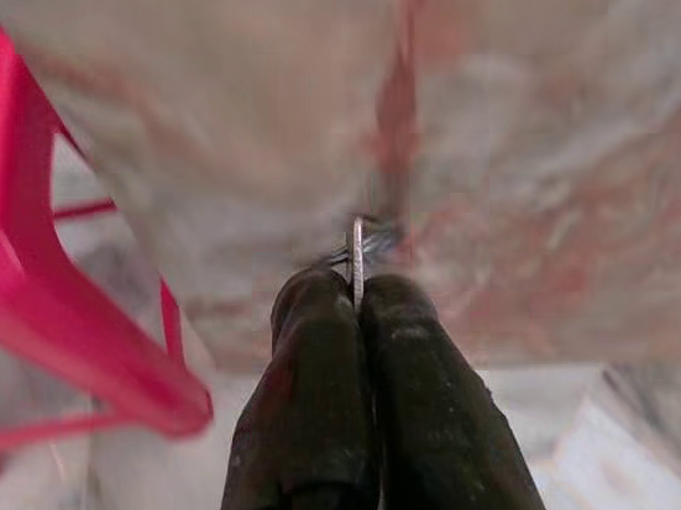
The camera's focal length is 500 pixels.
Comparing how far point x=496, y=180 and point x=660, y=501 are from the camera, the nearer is point x=496, y=180.
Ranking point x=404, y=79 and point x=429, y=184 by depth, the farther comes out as point x=429, y=184.
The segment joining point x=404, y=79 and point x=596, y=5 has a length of 6.7 centimetres.
